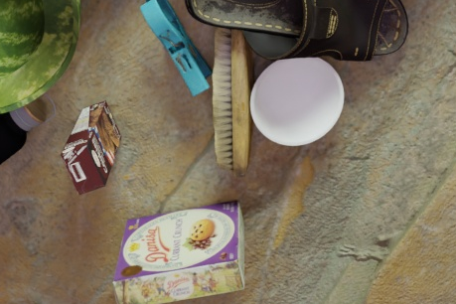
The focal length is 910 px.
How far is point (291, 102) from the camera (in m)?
1.043
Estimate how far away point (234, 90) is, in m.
1.040
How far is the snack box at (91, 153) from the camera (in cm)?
104.6
